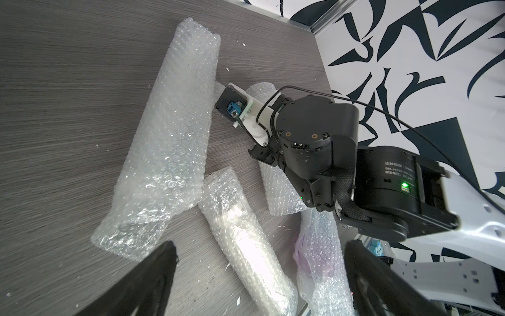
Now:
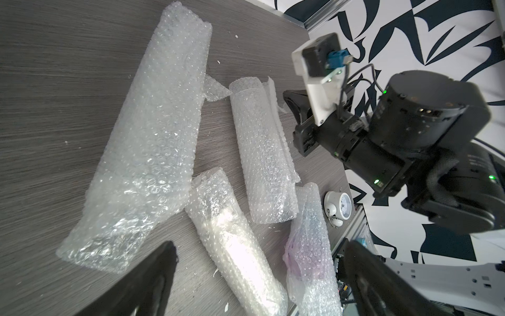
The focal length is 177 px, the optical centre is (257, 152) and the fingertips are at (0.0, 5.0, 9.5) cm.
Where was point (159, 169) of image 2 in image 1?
[175, 166]
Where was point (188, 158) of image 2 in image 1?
[200, 157]
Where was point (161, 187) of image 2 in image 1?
[176, 182]
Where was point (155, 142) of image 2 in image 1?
[171, 142]
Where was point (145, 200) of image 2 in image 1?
[163, 193]
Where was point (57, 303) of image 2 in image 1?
[90, 285]
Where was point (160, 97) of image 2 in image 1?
[175, 103]
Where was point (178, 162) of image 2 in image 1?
[191, 160]
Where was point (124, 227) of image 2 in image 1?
[145, 215]
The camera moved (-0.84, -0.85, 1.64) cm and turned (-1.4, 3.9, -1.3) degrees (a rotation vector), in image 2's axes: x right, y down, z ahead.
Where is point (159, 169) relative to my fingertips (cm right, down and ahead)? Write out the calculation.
In image 1: (175, 166)
Lens distortion: small
Corrected for the turn = (175, 166) rotated by (1.4, -3.9, 1.3) degrees = (160, 160)
Shift in y = 160 - 169 = -9 px, too small to triangulate
Depth ~ 18.2 cm
Right of the camera = (x - centre x) * depth / focal length = (159 - 257) * 18.2 / 177 = -10.1 cm
Down from the camera = (y - centre y) * depth / focal length = (169 - 152) * 18.2 / 177 = 1.7 cm
From the fingertips = (right, down, depth) - fingertips = (-10.1, 1.7, 18.2) - (0.0, 5.0, 9.5) = (-10.1, -3.3, 8.7) cm
Is that point where the fingertips would close? no
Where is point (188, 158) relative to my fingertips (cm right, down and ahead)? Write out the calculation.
In image 1: (200, 157)
Lens distortion: small
Corrected for the turn = (200, 157) rotated by (1.4, -3.9, 1.3) degrees = (186, 151)
Shift in y = 151 - 158 = -7 px, too small to triangulate
Depth ~ 21.7 cm
Right of the camera = (x - centre x) * depth / focal length = (188 - 257) * 21.7 / 177 = -8.5 cm
Down from the camera = (y - centre y) * depth / focal length = (158 - 152) * 21.7 / 177 = 0.7 cm
From the fingertips = (right, down, depth) - fingertips = (-8.5, 0.7, 21.7) - (0.0, 5.0, 9.5) = (-8.5, -4.3, 12.2) cm
Is that point where the fingertips would close? no
